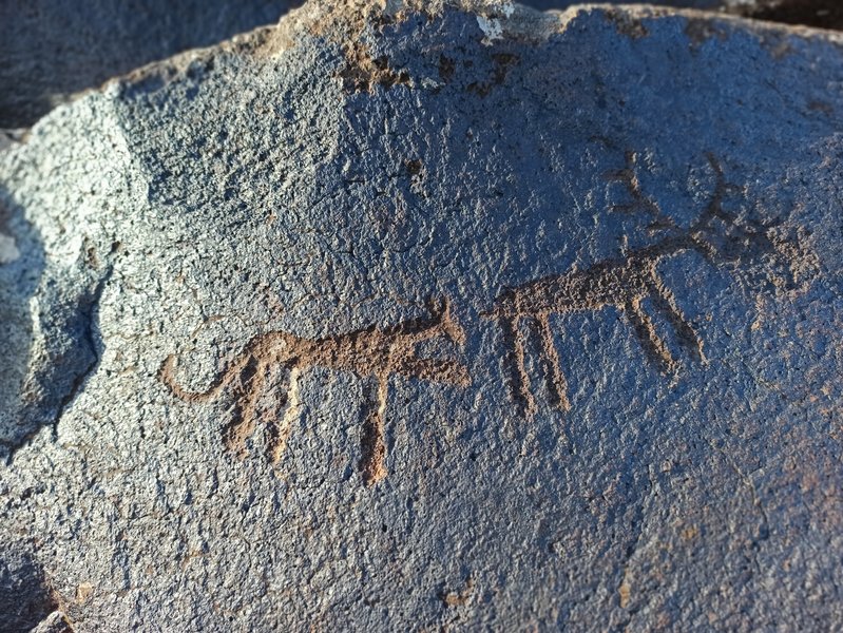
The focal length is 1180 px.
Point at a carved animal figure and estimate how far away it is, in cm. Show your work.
Location: (339, 357)
Edges: (178, 397), (463, 340)
Size in pixels = √((463 − 178)² + (397 − 340)²) = 291 px
True size ≈ 16.3 cm
Depth = focal length × true size ÷ size in pixels = 1180 × 16.3 ÷ 291 = 66.1 cm
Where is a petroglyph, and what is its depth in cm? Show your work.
Location: (629, 285)
Edges: (504, 361), (772, 224)
Size in pixels = √((772 − 504)² + (361 − 224)²) = 301 px
True size ≈ 17.2 cm
Depth = focal length × true size ÷ size in pixels = 1180 × 17.2 ÷ 301 = 67.4 cm
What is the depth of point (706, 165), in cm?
70.2
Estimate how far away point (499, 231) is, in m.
0.677
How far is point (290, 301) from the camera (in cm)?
66.9
